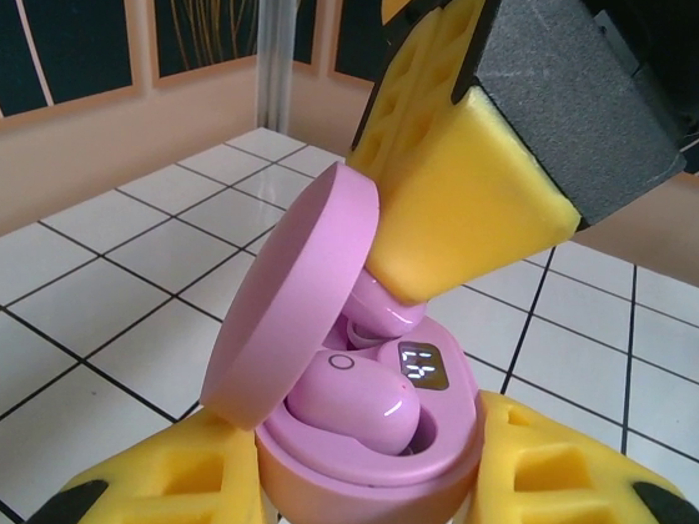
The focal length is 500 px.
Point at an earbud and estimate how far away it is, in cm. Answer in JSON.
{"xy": [346, 394], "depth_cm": 7.3}
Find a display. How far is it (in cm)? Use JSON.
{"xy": [421, 364], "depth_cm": 9.1}
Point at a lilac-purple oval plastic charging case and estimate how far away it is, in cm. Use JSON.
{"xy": [343, 492], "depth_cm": 6.8}
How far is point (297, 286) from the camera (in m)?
0.066
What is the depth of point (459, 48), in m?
0.094
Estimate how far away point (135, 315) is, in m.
0.437
